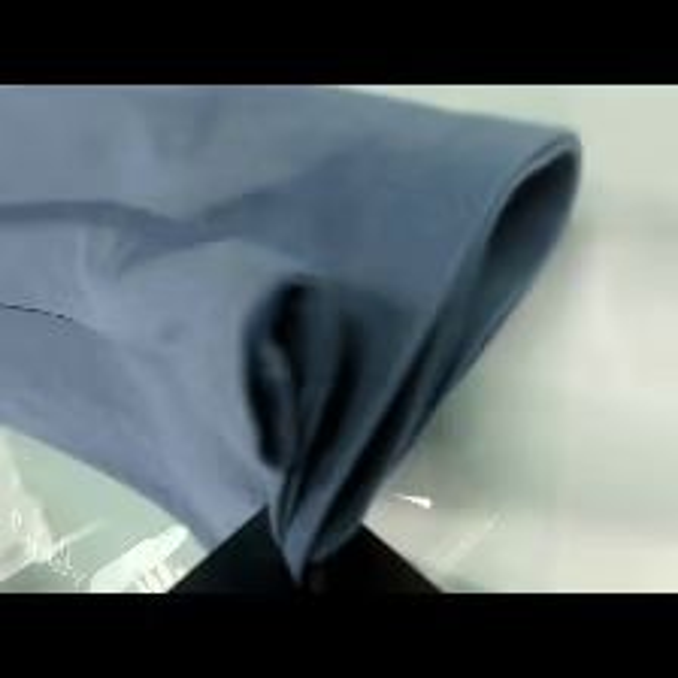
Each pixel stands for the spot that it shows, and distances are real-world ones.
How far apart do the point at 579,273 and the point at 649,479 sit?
0.055m

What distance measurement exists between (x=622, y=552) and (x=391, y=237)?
0.343ft

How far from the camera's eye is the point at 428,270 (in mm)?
177

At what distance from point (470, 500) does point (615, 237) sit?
0.097 meters

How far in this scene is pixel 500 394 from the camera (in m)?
0.187

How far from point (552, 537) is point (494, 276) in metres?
0.081

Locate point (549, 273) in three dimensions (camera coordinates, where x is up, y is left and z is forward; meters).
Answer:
(0.024, -0.059, 0.162)

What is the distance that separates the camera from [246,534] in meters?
0.162

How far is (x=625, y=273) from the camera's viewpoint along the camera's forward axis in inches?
5.80

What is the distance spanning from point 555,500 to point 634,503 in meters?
0.021

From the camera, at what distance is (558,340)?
0.540ft

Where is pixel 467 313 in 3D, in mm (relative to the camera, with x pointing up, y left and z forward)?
(16, -45, 179)

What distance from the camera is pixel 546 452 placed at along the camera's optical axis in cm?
18.5

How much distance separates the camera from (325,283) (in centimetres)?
19.1

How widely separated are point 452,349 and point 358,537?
0.059 m

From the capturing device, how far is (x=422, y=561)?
0.245 meters

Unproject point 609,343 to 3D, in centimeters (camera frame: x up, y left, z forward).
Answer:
(0.7, -7.1, 15.7)

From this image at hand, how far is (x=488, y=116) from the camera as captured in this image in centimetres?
15.3
